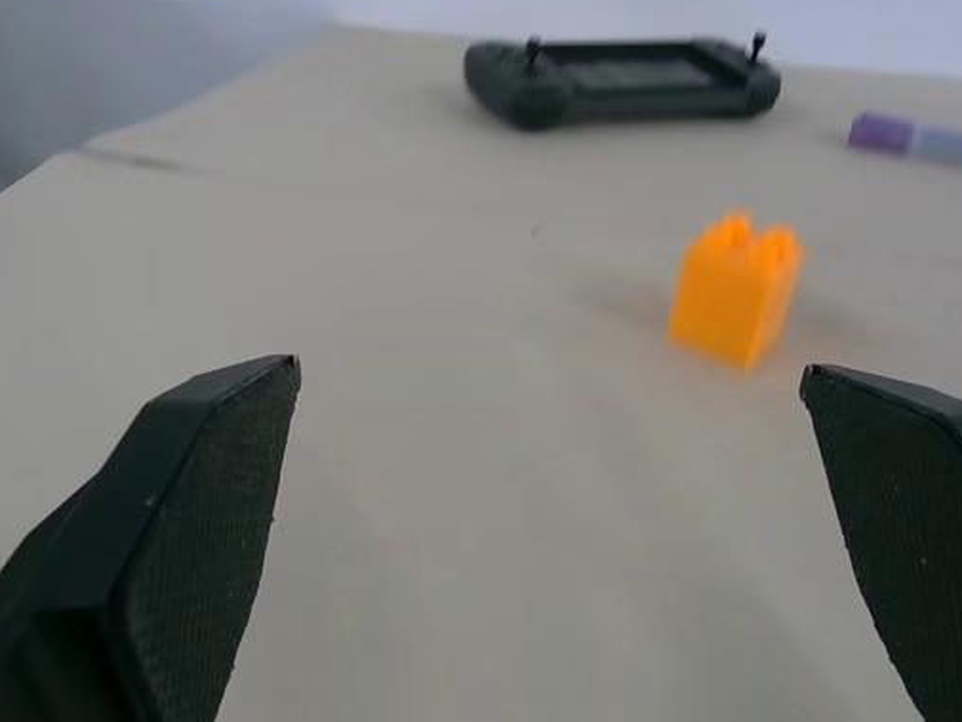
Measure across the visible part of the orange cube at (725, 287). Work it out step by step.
True size ≈ 4.2 cm
Edges: (678, 275), (790, 305)
Apparent size = sqrt((790 - 678)^2 + (305 - 275)^2) = 116 px
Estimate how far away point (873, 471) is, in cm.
8.5
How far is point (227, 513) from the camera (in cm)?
7.5
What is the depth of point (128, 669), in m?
0.06
